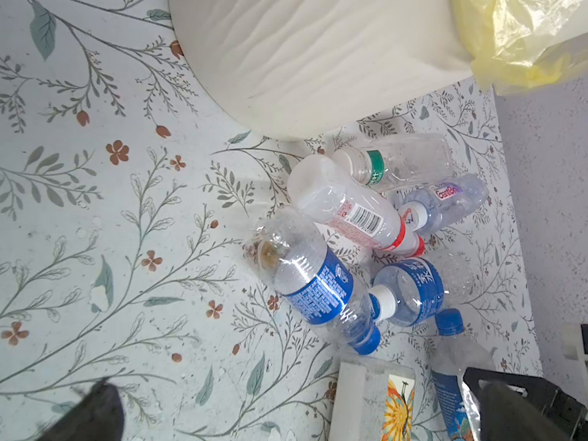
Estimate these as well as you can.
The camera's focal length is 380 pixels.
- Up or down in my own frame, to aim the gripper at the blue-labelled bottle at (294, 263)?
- down
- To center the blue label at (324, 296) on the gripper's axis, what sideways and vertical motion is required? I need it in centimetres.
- 1.8 cm right, 12.8 cm down
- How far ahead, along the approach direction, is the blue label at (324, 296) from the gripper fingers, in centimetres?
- 18.2 cm
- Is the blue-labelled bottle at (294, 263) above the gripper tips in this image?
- yes
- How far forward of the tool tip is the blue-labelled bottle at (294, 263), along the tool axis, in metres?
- 0.190 m
